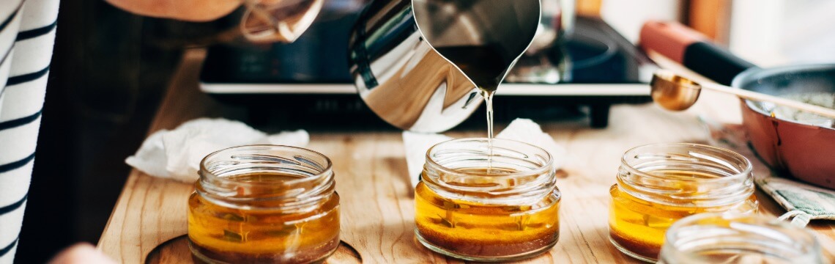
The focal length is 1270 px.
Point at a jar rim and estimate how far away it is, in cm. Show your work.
Pixel: (272, 147)
Edge pixels: (201, 162), (332, 166)
Size in the image = sqrt((332 - 201)^2 + (166 - 162)^2) = 131 px
Real size ≈ 6.9 cm
Depth = focal length * real size / size in the image = 1270 * 6.9 / 131 = 66.9 cm
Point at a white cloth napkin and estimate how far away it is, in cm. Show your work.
Pixel: (200, 144)
Edge pixels: (124, 160), (306, 131)
Size in the image = sqrt((306 - 124)^2 + (160 - 131)^2) = 184 px
Real size ≈ 11.6 cm
Depth = focal length * real size / size in the image = 1270 * 11.6 / 184 = 80.1 cm
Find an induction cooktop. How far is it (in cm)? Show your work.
Pixel: (334, 94)
Edge pixels: (201, 74), (651, 74)
Size in the image = 651 - 201 = 450 px
Real size ≈ 32.3 cm
Depth = focal length * real size / size in the image = 1270 * 32.3 / 450 = 91.2 cm
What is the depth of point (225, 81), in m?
0.876
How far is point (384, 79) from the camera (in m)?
0.772
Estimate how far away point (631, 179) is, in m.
0.673
